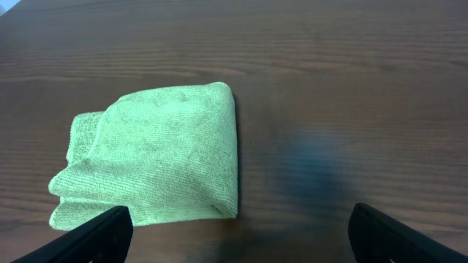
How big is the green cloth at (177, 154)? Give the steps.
Physical size ≈ 14.6 cm
Edges: (68, 164), (236, 149)
Size in pixels = √((236 - 68)² + (164 - 149)²) = 169 px
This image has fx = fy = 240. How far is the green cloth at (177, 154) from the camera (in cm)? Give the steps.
Distance = focal length · physical size / size in pixels = 240 · 14.6 / 169 = 20.7 cm
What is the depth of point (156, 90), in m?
0.24
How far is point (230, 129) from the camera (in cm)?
21.4
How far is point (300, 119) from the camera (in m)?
0.25
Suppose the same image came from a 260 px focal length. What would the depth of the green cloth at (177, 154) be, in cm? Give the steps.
Distance = focal length · physical size / size in pixels = 260 · 14.6 / 169 = 22.5 cm
